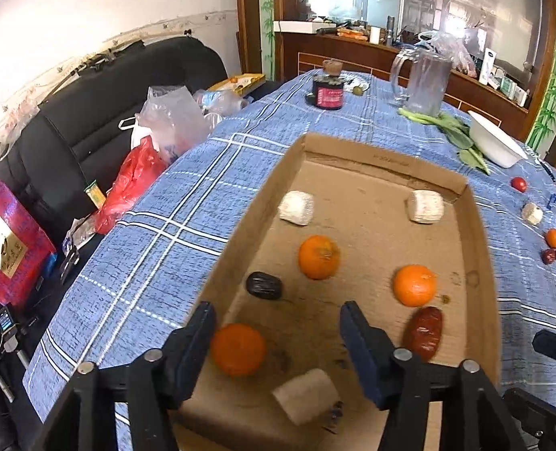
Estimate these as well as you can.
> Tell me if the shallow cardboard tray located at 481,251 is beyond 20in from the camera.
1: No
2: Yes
1
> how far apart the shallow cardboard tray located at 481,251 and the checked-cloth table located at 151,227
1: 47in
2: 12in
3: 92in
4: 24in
2
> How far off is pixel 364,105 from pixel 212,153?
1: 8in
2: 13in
2
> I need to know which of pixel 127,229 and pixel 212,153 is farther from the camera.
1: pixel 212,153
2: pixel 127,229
1
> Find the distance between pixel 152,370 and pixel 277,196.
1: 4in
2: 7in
2
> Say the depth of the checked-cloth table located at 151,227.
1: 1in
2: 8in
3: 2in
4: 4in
2
